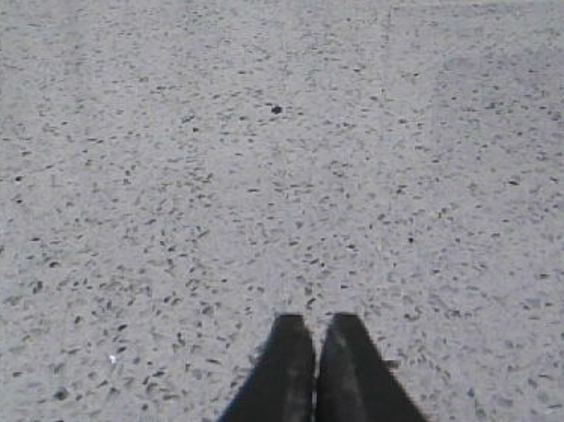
Operator: Of the spot at pixel column 337, row 163 and the spot at pixel column 14, row 413, is the latter farther from the camera? Reply YES or NO.
Robot: NO.
Operator: Of the spot at pixel column 294, row 171 and the spot at pixel column 557, row 252, is the latter farther from the camera? Reply YES or NO.
Robot: NO.
Operator: Of the spot at pixel column 305, row 262 and the spot at pixel column 67, row 174, is the latter farther from the camera? Reply YES or NO.
Robot: YES.
Operator: Tell me the distance between the camera and the spot at pixel column 21, row 406. Spell it out.
Robot: Seventeen centimetres.
Operator: What distance is there between the spot at pixel column 294, row 171 and the spot at pixel column 557, row 252? Spell it out.
Robot: Eight centimetres.
